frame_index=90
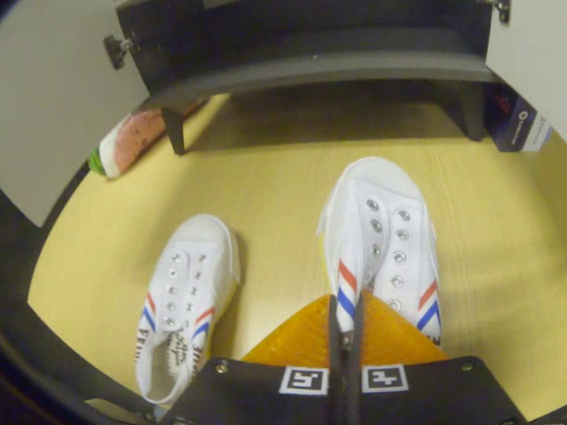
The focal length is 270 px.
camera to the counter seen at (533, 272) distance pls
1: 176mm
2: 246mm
1
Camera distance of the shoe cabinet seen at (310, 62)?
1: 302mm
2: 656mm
1
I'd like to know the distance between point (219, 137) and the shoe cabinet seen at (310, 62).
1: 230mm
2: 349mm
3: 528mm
1
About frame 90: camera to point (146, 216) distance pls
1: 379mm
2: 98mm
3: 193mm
1
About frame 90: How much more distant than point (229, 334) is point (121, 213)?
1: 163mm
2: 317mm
1
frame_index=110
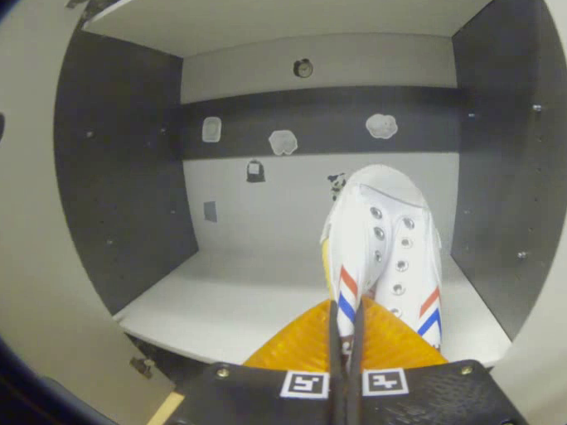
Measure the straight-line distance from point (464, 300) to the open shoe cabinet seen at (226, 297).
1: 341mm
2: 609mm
1
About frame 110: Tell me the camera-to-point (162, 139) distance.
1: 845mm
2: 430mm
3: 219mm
2
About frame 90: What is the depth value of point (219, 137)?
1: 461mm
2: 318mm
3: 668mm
1
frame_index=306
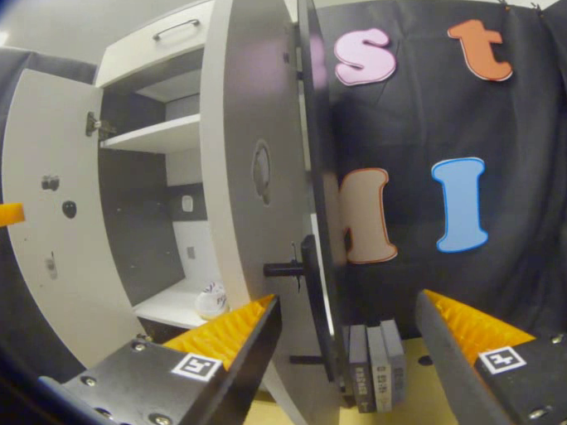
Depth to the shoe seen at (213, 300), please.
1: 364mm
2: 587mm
2
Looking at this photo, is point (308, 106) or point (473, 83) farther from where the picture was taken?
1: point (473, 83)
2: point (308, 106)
1
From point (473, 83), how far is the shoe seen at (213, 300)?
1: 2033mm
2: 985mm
2
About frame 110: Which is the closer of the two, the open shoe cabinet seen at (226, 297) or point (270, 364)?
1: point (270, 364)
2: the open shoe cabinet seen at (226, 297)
1
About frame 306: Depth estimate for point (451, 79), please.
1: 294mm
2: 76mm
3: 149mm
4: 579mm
4
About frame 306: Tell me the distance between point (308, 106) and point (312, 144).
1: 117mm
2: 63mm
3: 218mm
2
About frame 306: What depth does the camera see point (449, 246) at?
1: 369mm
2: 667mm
2
